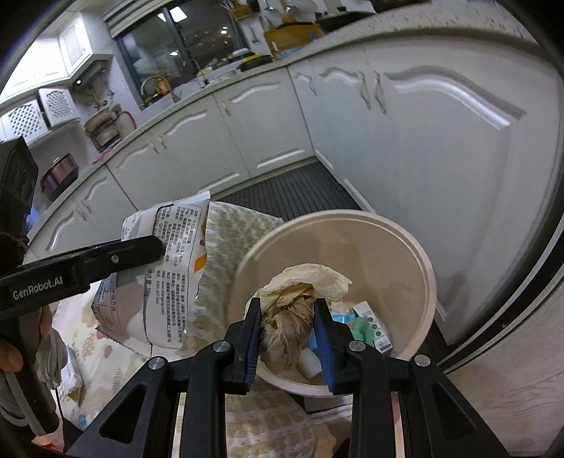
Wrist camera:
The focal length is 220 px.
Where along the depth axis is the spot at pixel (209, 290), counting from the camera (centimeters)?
Maybe 23.0 centimeters.
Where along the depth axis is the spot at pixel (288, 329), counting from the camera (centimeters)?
Maybe 10.3 centimeters.
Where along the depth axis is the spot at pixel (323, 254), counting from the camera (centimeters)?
Maybe 38.1 centimeters.
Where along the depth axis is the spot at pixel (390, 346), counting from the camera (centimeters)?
Maybe 34.9 centimeters.
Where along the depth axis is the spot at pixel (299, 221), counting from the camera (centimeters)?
Maybe 34.2 centimeters.
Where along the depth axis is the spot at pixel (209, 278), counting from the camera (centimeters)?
Maybe 24.2 centimeters.
